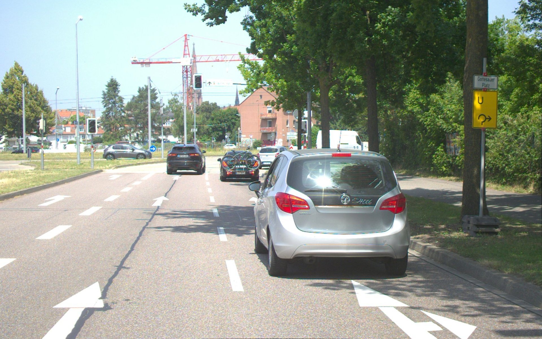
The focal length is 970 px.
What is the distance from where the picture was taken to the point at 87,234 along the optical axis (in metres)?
17.5

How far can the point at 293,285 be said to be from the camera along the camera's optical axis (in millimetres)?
11176

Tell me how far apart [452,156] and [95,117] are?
91.0ft

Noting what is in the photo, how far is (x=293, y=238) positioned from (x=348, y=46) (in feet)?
54.4

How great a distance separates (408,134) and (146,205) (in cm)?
2425

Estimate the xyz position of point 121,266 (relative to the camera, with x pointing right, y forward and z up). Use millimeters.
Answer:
(-1947, 12724, -1316)

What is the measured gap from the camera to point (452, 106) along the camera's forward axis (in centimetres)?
3845

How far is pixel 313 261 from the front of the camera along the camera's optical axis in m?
10.9

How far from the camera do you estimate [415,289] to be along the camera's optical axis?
11010 millimetres

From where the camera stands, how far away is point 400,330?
8.43 m

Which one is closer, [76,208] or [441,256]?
[441,256]

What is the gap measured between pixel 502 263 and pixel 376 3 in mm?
13132

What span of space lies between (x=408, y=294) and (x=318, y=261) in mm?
1058

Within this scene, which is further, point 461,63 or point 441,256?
point 461,63

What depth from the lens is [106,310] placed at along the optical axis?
9333mm

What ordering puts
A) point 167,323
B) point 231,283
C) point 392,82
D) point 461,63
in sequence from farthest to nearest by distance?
point 392,82 > point 461,63 > point 231,283 > point 167,323

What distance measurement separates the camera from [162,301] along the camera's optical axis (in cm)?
1000

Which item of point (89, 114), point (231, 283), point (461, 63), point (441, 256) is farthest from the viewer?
point (89, 114)

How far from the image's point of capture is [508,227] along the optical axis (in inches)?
680

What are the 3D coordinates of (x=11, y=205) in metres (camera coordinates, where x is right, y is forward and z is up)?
(-6.81, 25.63, -1.03)

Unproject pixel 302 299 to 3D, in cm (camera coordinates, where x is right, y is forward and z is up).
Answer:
(35, 1021, -140)

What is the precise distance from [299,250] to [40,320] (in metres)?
3.30

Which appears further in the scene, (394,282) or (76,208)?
(76,208)
